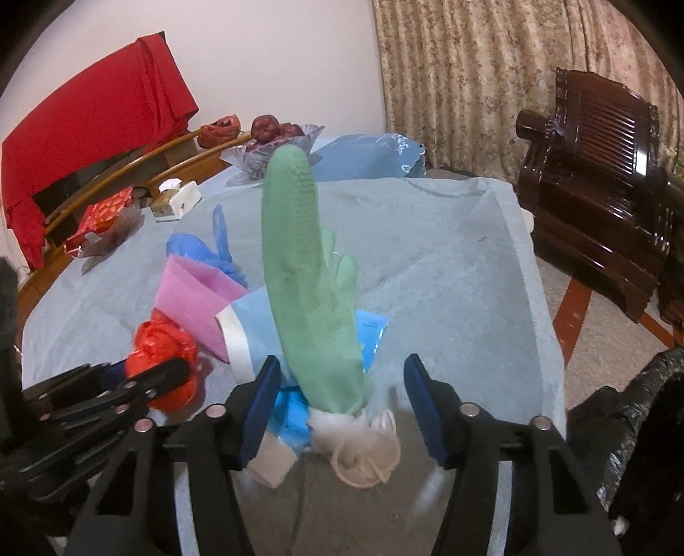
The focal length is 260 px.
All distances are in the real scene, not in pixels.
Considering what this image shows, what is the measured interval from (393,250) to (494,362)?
5.60 inches

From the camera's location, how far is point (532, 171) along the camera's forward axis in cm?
78.4

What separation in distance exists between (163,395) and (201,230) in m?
0.328

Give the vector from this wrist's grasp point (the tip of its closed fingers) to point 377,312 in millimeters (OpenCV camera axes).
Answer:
(25, -21, 64)

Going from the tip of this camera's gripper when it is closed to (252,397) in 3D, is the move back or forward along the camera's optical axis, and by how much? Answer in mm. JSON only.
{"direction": "back", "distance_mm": 52}

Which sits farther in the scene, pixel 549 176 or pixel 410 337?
pixel 549 176

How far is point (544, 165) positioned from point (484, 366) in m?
1.109

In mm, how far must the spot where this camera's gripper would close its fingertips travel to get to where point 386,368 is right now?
40

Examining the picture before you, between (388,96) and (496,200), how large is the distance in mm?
2344

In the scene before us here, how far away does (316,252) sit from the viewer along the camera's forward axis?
0.271 feet

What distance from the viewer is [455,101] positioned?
1467mm

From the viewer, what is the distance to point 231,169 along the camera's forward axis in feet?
2.543

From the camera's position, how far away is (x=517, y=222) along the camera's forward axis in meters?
0.208

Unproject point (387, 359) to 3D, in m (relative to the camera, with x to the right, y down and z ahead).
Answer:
(0.029, 0.044, 0.163)

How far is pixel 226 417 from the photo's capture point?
0.067m

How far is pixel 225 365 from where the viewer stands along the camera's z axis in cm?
17.8

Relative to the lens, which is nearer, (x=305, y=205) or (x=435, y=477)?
(x=305, y=205)

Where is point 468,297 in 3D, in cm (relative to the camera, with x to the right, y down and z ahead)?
(9.6, 0.4, 18.4)

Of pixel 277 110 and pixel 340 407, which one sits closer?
pixel 340 407

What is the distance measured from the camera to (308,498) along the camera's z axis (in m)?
0.104

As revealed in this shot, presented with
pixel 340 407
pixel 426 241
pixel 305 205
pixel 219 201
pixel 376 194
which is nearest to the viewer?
pixel 305 205

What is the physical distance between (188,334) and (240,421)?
0.117 metres

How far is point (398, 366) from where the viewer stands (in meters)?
0.157

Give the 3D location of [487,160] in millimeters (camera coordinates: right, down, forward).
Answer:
(1099, -993, 1595)

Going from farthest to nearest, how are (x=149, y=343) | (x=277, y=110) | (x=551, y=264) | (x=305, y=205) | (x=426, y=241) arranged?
(x=277, y=110) > (x=551, y=264) > (x=426, y=241) > (x=149, y=343) > (x=305, y=205)

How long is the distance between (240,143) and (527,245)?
4.498ft

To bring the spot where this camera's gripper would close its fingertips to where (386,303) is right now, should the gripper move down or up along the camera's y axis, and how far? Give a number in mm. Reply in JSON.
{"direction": "up", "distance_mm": 28}
